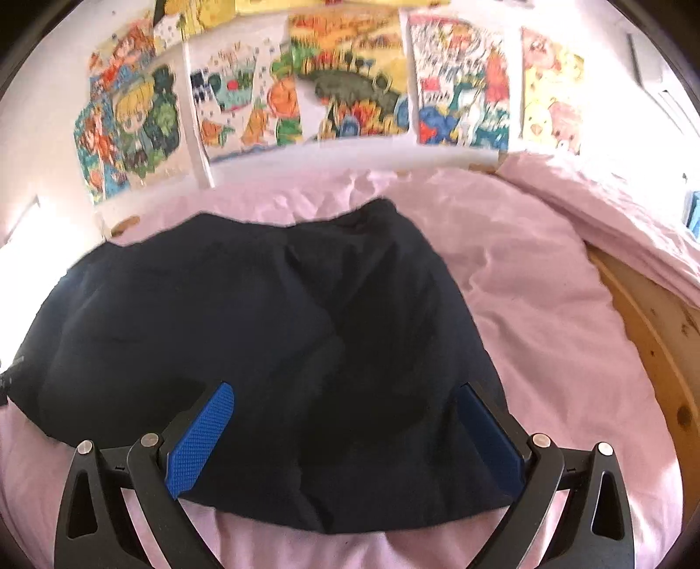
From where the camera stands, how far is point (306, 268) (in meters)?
0.175

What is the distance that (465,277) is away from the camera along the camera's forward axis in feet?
0.964

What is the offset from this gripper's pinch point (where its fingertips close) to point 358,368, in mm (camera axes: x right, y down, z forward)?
(5, -4, 3)

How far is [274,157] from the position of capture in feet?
1.894

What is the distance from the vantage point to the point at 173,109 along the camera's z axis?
0.447 meters

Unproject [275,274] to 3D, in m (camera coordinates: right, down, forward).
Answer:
(-0.045, -0.019, 0.168)

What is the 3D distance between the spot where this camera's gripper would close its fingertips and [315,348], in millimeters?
26

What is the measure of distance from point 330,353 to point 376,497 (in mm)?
78

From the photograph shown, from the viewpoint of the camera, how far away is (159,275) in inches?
6.36

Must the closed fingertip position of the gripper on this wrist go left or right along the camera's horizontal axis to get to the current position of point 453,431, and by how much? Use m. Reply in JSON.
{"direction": "right", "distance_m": 0.049}

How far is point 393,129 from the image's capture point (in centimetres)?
53.4

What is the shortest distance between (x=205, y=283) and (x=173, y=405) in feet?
0.265

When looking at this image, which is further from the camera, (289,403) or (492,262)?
(492,262)

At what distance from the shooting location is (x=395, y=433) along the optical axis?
4.38 inches

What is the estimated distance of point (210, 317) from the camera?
13.9 centimetres

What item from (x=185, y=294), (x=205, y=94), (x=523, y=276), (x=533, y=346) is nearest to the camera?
(x=185, y=294)

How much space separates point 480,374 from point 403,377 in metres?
0.043

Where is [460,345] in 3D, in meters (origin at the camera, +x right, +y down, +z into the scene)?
(0.061, 0.022, 0.134)

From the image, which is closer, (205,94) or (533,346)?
(533,346)

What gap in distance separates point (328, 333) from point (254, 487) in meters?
0.092

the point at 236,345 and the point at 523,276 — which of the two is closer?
the point at 236,345

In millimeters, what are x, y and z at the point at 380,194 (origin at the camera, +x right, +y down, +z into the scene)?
(67, -214, 491)

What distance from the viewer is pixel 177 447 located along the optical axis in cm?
6.3

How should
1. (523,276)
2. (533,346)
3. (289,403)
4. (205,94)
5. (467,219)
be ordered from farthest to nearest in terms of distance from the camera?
1. (205,94)
2. (467,219)
3. (523,276)
4. (533,346)
5. (289,403)

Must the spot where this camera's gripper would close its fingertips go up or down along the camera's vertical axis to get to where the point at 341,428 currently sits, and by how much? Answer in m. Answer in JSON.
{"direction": "down", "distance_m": 0.020}

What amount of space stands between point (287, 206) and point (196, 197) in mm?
250

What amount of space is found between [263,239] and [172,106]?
656 millimetres
